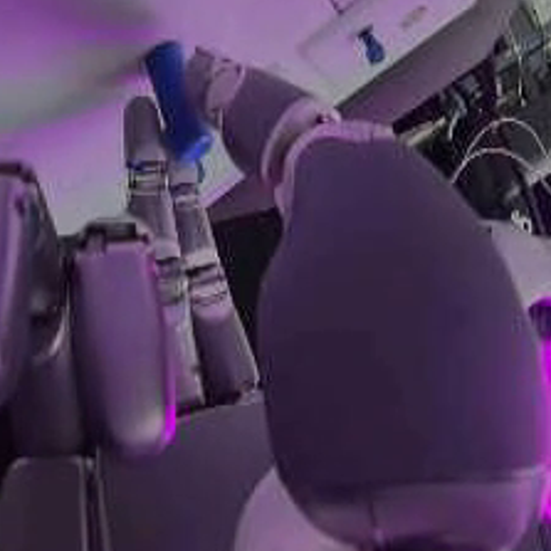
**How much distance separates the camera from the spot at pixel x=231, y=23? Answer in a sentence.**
In camera coordinates, the spot at pixel x=231, y=23 has a depth of 13.5 centimeters.

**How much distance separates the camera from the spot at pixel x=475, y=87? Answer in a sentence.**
In camera coordinates, the spot at pixel x=475, y=87 has a depth of 74.4 centimeters.

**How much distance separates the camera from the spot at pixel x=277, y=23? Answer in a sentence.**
In camera coordinates, the spot at pixel x=277, y=23 has a depth of 15.3 centimeters.

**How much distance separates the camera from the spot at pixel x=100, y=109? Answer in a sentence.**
In camera coordinates, the spot at pixel x=100, y=109 has a depth of 13.6 centimeters.

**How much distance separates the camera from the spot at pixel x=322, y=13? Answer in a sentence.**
In camera coordinates, the spot at pixel x=322, y=13 has a depth of 16.3 centimeters.

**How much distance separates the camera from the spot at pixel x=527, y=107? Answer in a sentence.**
In camera coordinates, the spot at pixel x=527, y=107 has a depth of 115.4 centimeters.

